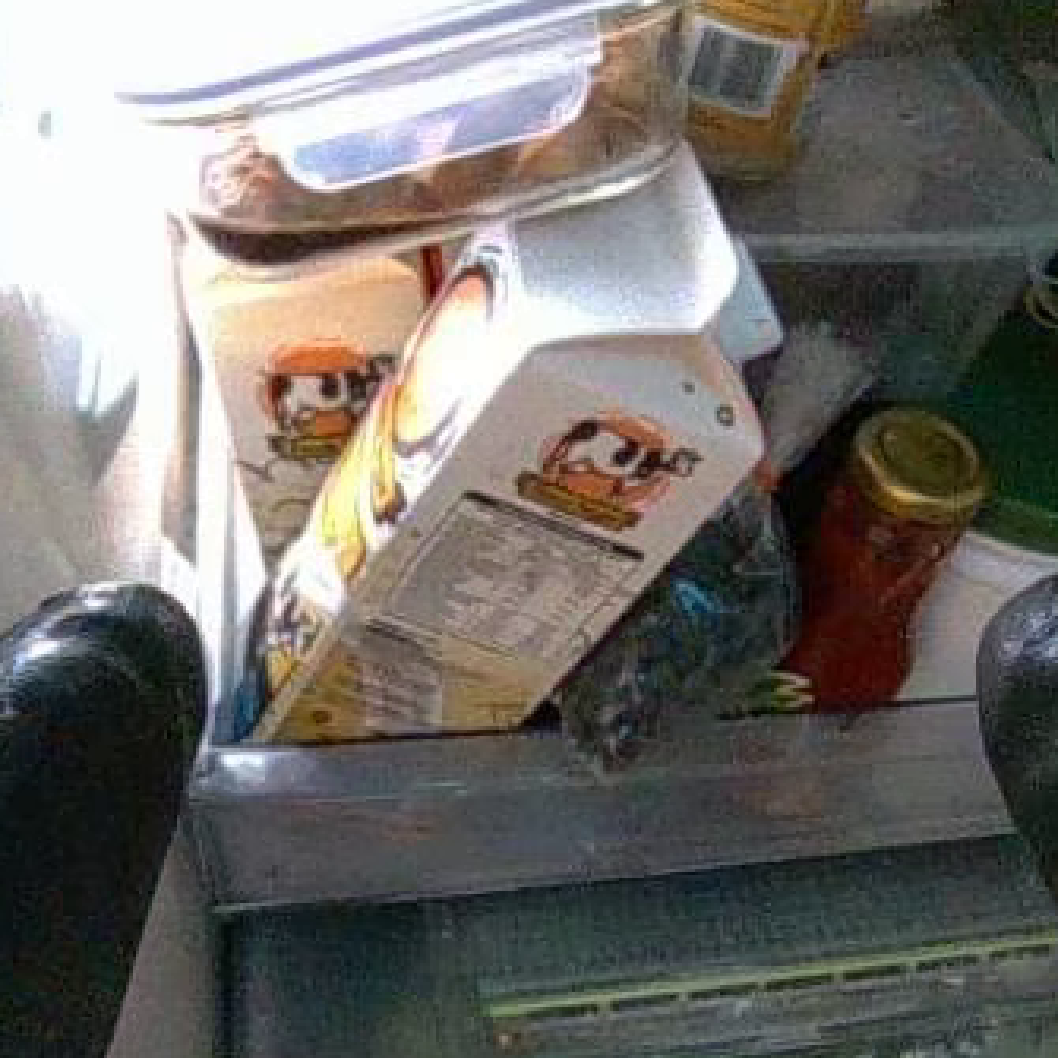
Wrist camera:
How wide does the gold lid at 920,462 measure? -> 3.7 cm wide.
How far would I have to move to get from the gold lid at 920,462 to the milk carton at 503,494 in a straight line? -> About 11.9 cm, straight-line.
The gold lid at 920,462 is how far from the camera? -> 34.9 cm from the camera.
